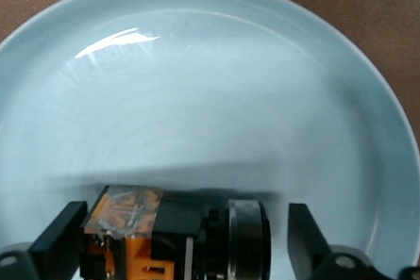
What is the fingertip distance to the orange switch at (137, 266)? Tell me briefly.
The Euclidean distance from the gripper fingertips to the orange switch at (137, 266) is 0.043m.
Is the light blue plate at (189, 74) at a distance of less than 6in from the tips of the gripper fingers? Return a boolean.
true
